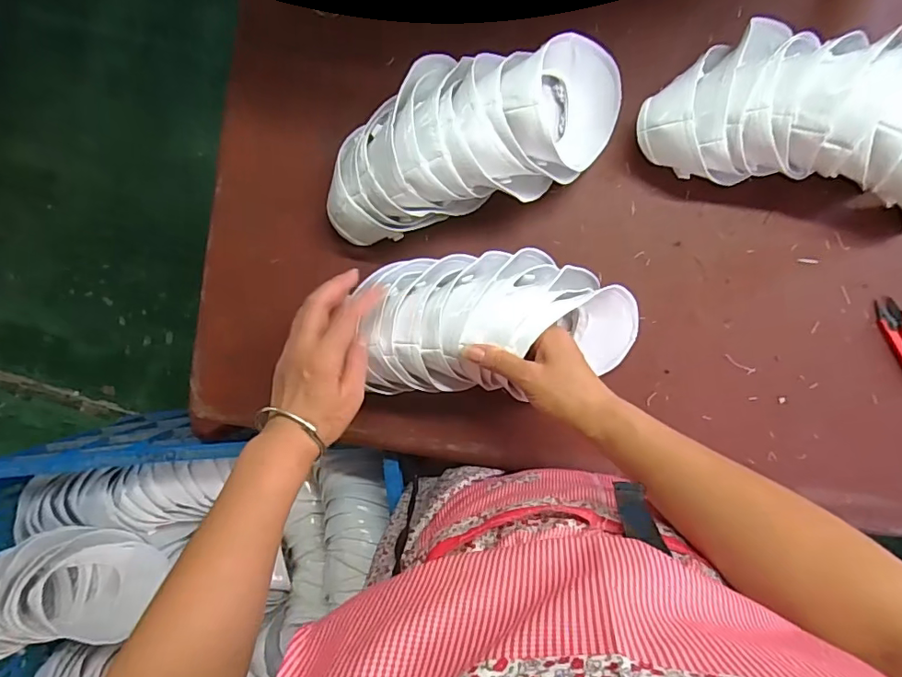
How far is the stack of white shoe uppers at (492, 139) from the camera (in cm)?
52.4
